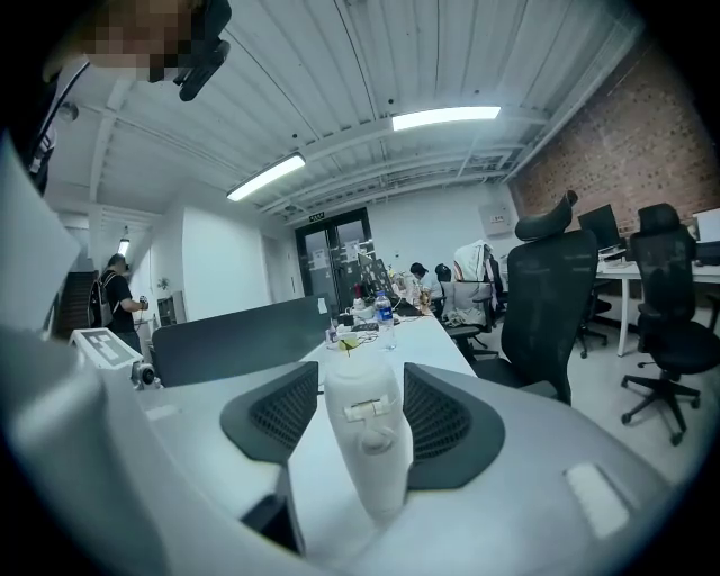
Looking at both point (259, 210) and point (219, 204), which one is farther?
point (259, 210)

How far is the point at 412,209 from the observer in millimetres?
3216

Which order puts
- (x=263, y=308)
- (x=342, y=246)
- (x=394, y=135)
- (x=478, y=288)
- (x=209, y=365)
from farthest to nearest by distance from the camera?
(x=342, y=246) → (x=394, y=135) → (x=478, y=288) → (x=263, y=308) → (x=209, y=365)

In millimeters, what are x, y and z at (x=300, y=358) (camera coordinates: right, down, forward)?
(-236, 303, 630)

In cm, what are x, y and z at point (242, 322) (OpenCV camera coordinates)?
(-32.2, 10.9, 40.9)

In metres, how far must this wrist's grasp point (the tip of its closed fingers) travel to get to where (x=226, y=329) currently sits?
0.42

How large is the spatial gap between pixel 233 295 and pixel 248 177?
1798 millimetres

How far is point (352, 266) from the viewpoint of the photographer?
3771 mm

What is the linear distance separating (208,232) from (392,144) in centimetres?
285.7

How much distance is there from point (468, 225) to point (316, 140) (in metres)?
2.98

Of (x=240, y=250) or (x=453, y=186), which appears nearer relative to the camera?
(x=240, y=250)

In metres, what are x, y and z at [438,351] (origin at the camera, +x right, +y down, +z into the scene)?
(0.263, 0.232, 0.522)

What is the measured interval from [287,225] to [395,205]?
8.300 ft

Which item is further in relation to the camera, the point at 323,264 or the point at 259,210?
the point at 323,264

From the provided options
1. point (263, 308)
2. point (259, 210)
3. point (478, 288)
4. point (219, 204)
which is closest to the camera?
point (263, 308)

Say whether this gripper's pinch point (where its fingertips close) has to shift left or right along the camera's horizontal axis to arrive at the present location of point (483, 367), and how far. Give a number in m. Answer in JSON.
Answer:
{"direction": "right", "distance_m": 0.615}

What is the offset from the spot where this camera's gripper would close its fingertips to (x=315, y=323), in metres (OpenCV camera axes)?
(-0.198, 0.136, 0.656)

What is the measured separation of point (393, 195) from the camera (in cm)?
331.1

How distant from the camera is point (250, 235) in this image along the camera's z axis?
8.791 ft

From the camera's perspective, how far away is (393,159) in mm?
2258

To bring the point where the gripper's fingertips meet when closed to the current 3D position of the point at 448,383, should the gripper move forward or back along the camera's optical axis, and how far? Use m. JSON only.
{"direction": "back", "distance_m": 0.030}

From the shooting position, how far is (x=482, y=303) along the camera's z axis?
4.579 ft

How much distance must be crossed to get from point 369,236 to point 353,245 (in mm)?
411

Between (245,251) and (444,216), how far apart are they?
371.1 centimetres

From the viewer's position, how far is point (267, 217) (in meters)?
3.15

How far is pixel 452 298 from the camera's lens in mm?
1698

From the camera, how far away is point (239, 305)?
7.529 ft
